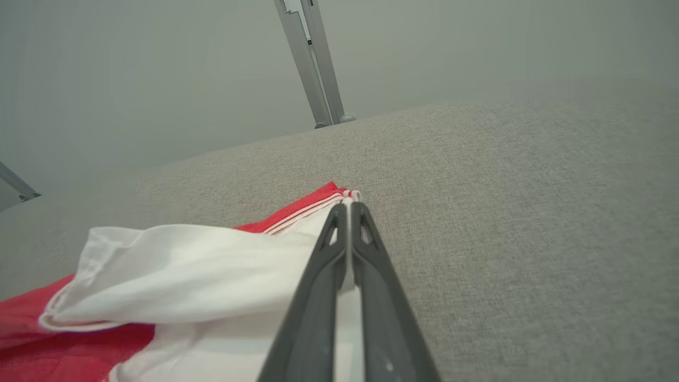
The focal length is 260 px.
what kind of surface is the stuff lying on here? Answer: It's lying on a grey, speckled surface that looks like fabric or carpet.
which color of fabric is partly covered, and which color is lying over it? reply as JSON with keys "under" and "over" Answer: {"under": "red", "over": "white"}
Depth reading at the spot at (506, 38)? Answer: 0.499 m
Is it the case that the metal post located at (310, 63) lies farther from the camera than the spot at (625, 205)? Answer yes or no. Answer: Yes
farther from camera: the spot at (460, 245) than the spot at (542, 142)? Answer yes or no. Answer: No
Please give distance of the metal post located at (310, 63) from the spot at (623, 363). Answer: 0.592 m
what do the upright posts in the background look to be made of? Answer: They look like silvery grey metal.
